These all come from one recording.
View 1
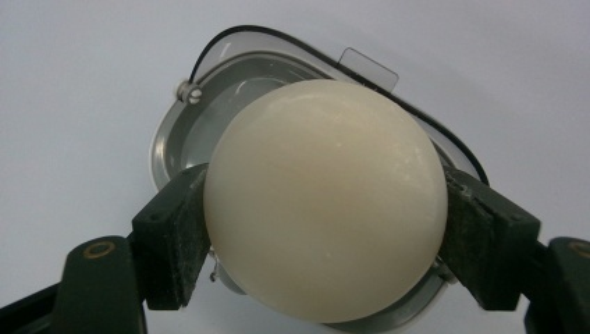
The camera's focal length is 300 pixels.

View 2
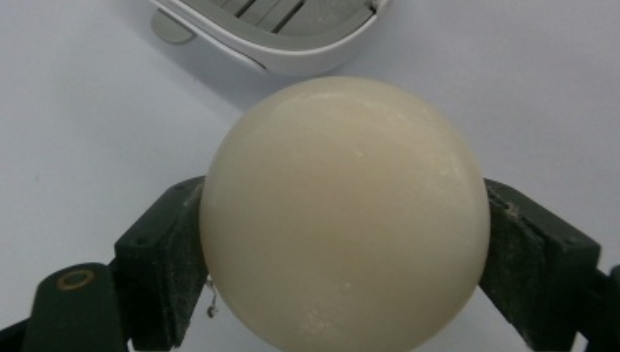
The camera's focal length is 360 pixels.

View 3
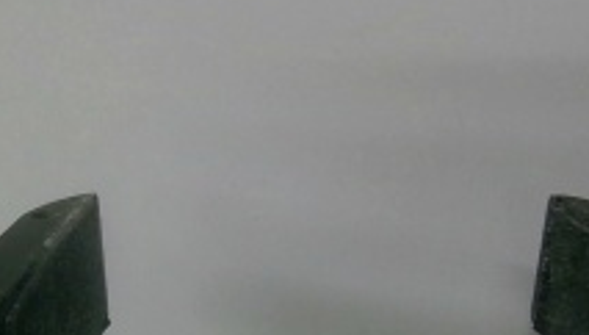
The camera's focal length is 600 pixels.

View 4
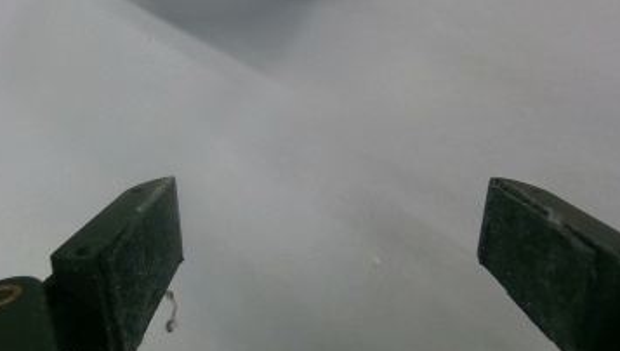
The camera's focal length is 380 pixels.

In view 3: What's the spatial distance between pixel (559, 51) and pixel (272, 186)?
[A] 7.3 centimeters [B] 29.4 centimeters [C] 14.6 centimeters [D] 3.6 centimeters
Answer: A
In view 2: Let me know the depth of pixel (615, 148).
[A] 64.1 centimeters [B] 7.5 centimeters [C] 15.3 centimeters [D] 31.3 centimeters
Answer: C
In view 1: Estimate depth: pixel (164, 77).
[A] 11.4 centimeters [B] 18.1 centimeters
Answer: B
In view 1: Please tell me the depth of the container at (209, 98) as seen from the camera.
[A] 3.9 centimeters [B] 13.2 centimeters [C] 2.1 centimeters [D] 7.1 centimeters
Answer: B
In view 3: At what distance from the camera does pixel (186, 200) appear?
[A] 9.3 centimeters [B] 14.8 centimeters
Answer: B
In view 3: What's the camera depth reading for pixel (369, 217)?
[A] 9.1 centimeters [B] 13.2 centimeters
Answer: B
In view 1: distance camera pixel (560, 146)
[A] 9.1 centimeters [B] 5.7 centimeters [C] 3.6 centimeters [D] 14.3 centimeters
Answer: D
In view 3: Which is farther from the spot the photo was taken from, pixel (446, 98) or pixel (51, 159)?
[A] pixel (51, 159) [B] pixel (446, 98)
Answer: A
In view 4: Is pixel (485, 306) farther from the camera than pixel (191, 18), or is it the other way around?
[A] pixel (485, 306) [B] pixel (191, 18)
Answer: B
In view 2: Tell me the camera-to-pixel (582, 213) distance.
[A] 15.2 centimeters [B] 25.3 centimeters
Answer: A
